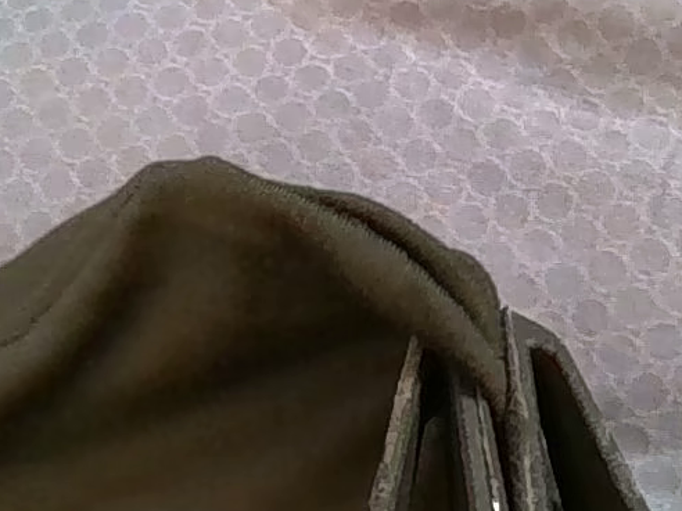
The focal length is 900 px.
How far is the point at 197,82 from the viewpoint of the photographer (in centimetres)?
18.0

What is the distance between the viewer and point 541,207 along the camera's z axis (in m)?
0.159

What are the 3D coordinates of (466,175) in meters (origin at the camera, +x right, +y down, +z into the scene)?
(0.023, -0.014, 0.164)

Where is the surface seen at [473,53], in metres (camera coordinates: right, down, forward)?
(0.025, -0.037, 0.170)

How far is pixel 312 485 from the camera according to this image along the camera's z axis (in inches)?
5.55

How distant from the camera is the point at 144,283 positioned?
0.147 metres

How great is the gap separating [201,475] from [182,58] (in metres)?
0.083

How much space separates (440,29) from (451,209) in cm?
3.6

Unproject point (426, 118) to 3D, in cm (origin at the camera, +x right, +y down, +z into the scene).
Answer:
(1.6, -2.5, 16.8)

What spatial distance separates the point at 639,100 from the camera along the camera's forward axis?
0.161 meters

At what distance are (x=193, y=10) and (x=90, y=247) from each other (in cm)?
5.7

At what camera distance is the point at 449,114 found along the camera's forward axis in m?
0.168

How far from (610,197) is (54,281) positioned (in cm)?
9.7

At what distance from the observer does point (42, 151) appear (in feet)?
0.597

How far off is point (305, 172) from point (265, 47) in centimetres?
2.7

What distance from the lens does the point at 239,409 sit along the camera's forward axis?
147 millimetres

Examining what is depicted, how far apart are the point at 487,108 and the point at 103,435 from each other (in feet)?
0.292

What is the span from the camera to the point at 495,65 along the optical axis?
0.552 ft
